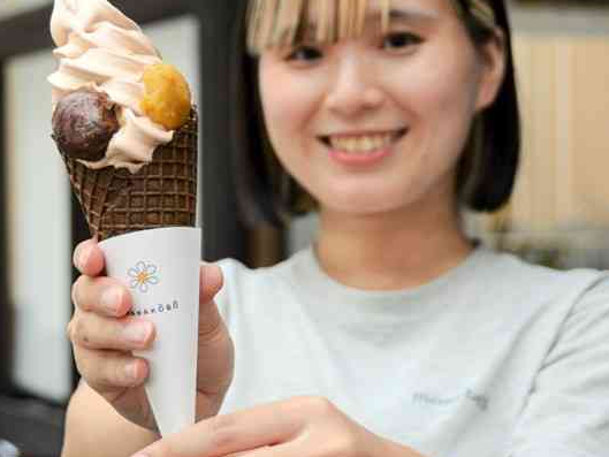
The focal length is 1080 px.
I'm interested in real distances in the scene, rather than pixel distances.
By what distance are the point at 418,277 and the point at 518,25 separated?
4.43 m

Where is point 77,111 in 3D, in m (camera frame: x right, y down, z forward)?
(-0.19, -0.10, 0.89)

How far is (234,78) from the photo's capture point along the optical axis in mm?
1482

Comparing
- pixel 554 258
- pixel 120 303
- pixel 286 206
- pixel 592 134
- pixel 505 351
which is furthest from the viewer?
pixel 592 134

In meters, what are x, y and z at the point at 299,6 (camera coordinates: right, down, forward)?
(-0.01, -0.24, 1.18)

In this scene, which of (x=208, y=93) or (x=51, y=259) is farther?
(x=51, y=259)

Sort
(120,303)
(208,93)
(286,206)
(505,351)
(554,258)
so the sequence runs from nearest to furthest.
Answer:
(120,303)
(505,351)
(286,206)
(208,93)
(554,258)

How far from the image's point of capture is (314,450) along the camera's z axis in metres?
0.77

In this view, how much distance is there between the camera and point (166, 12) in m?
3.47

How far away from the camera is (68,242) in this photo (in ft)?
14.2

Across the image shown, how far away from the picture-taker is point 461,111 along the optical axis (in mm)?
1228

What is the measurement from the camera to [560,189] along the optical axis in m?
7.40

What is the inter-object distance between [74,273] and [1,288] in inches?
49.9

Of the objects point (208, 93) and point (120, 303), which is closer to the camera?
point (120, 303)

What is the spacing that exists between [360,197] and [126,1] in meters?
2.61

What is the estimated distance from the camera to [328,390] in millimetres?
1219

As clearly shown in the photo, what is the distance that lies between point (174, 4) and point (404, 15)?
2377mm

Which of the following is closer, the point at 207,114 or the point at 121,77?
the point at 121,77

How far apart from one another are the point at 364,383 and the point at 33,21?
3218 mm

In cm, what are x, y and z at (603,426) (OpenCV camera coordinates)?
(31, 20, 111)

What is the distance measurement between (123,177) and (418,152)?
15.7 inches

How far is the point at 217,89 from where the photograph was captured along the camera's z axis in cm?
327

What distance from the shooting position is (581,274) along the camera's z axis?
4.09 feet
